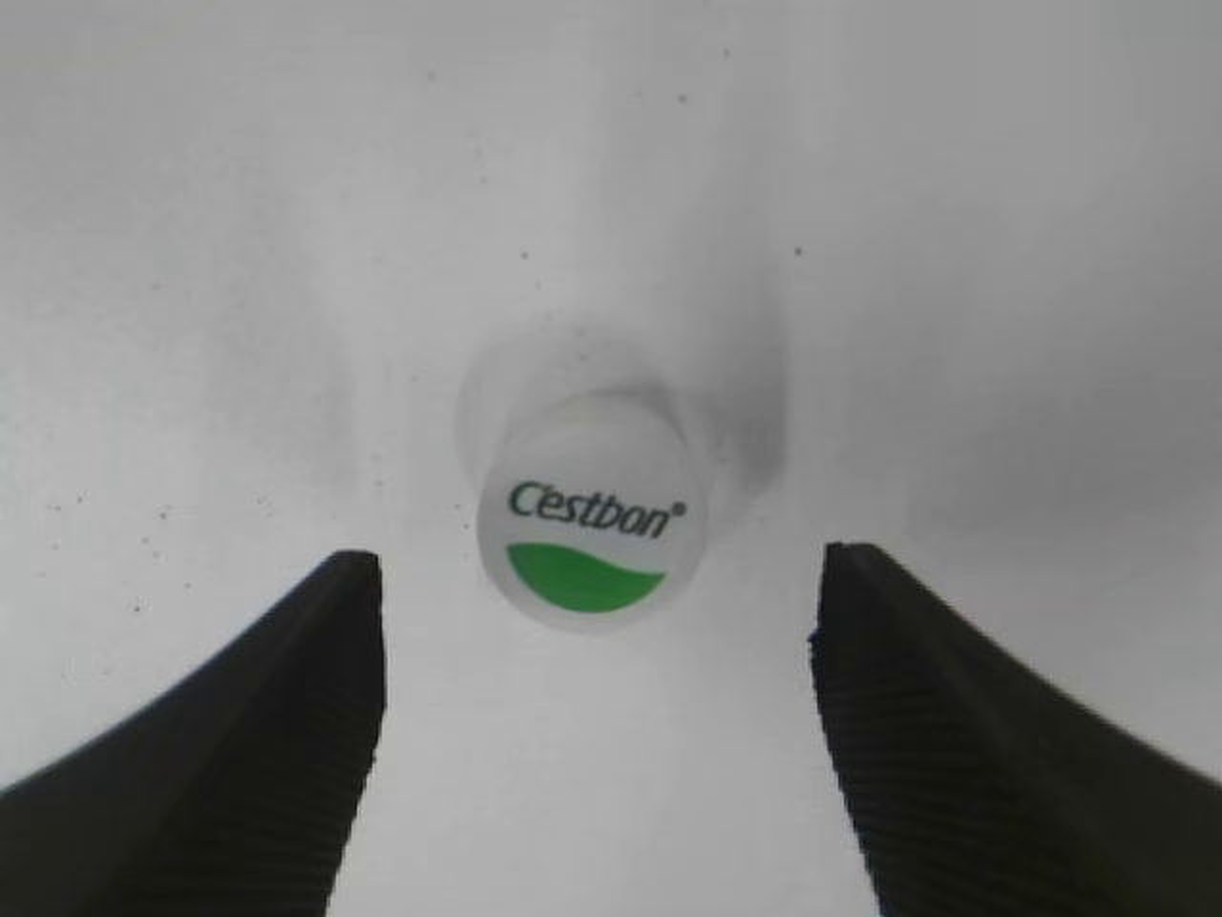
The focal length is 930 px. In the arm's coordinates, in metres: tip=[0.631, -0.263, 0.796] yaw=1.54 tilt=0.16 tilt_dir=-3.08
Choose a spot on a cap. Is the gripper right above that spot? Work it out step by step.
Cap: pixel (587, 514)
Going straight down, the gripper lands at: (607, 619)
Error right in the picture: about -0.002 m
Error up in the picture: about 0.016 m
Picture right, in the arm's axes = (cos(yaw), sin(yaw)) = (cos(1.54), sin(1.54)) = (0.031, 1.000)
Picture up, in the arm's axes = (-sin(yaw), cos(yaw)) = (-1.000, 0.031)
Move = error right * picture right + error up * picture up = -0.002 * (0.031, 1.000) + 0.016 * (-1.000, 0.031) = (-0.016, -0.002) m
New position = tip + move = (0.631, -0.263) + (-0.016, -0.002) = (0.615, -0.265) m
Length of the move = sqrt((-0.016)^2 + (-0.002)^2) = 0.016 m
Lined up (within 0.02 m)? 0.016 < 0.02, so yes
